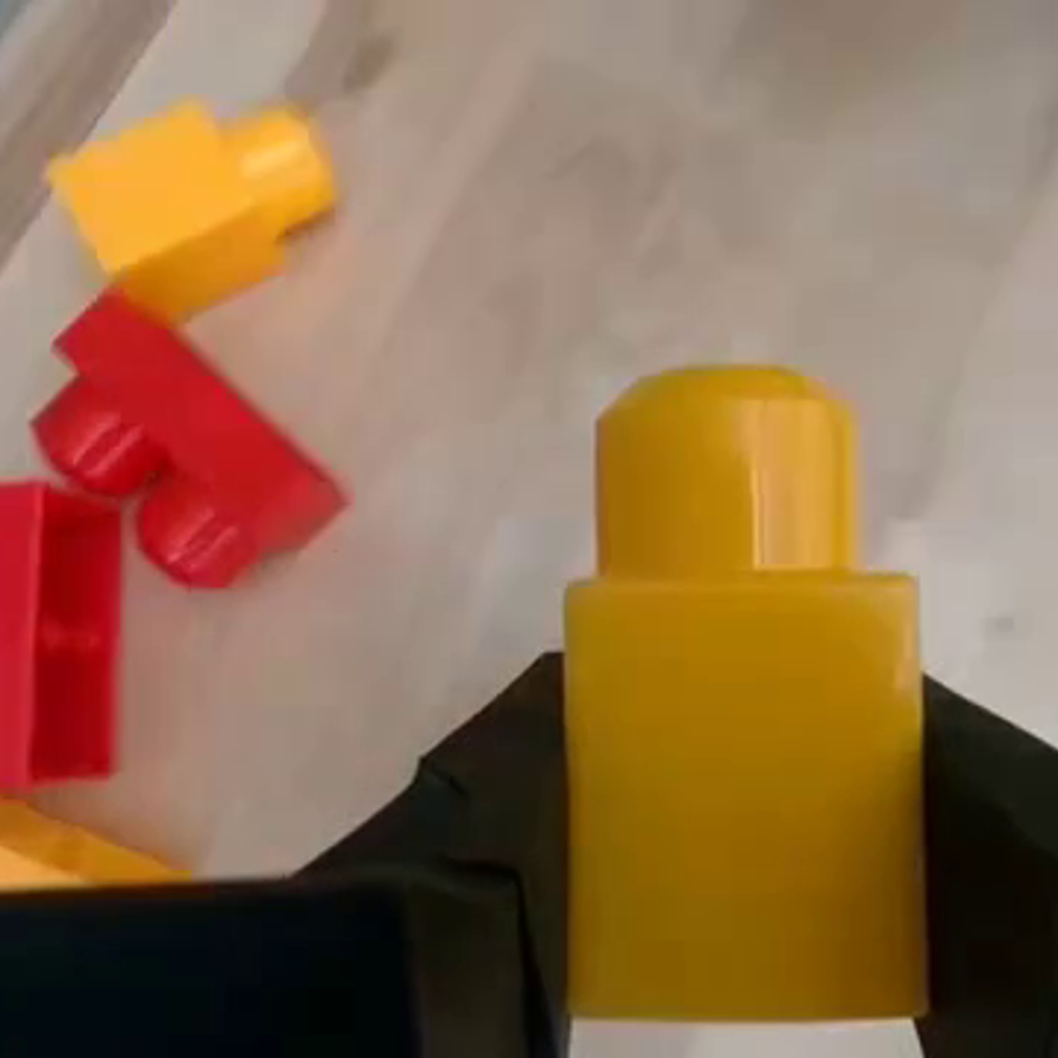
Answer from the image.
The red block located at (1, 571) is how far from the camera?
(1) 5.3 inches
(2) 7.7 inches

2

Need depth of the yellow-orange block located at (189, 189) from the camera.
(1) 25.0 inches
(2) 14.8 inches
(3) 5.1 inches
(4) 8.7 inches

4

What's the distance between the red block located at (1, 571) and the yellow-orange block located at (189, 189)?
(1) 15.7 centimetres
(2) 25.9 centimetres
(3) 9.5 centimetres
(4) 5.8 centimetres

3

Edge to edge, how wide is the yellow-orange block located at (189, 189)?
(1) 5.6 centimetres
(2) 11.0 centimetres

1

